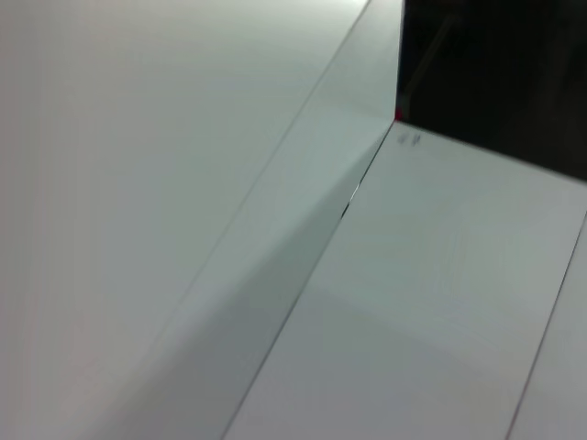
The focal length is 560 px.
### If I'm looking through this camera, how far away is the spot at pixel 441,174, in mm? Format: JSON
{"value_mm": 1121}

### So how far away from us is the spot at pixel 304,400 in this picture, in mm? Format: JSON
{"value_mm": 894}

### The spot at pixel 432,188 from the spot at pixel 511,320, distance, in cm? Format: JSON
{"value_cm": 29.2}

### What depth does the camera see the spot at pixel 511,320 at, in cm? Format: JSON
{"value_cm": 96.3}

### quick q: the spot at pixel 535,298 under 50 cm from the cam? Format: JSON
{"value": false}

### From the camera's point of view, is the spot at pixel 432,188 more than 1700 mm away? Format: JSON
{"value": false}

